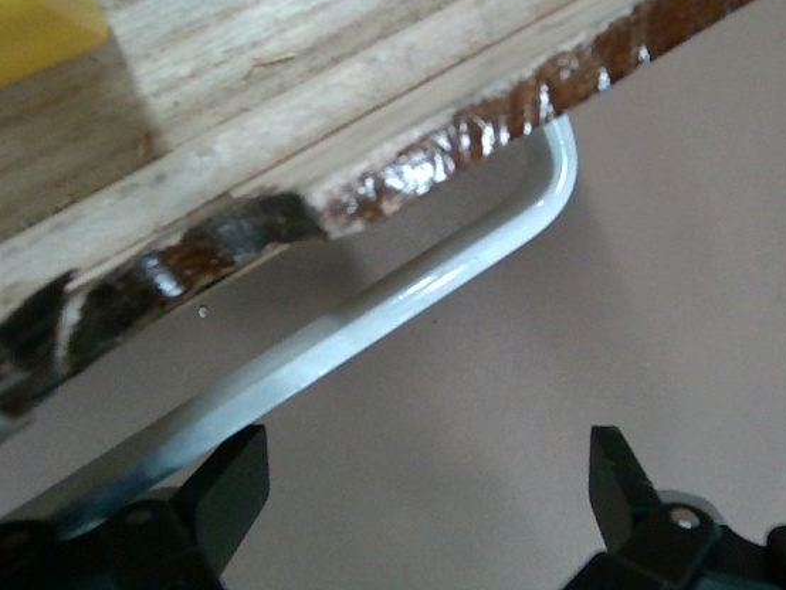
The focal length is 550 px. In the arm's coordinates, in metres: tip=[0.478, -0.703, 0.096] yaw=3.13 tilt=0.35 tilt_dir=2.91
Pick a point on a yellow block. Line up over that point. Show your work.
Yellow block: at (51, 21)
Where the gripper would land: (360, 352)
Gap right in the picture ≈ -0.077 m
Gap up in the picture ≈ 0.117 m
Picture right, in the arm's axes = (cos(yaw), sin(yaw)) = (cos(3.13), sin(3.13)) = (-1.000, 0.012)
Picture up, in the arm's axes = (-sin(yaw), cos(yaw)) = (-0.012, -1.000)
Move = gap right × picture right + gap up × picture up = -0.077 × (-1.000, 0.012) + 0.117 × (-0.012, -1.000) = (0.076, -0.118) m
Goal = tip + move = (0.478, -0.703) + (0.076, -0.118) = (0.554, -0.821) m
Distance to move = √(0.076² + (-0.118)²) = 0.140 m
Lined up before the move (within 0.02 m)? 0.140 ≥ 0.02, so no
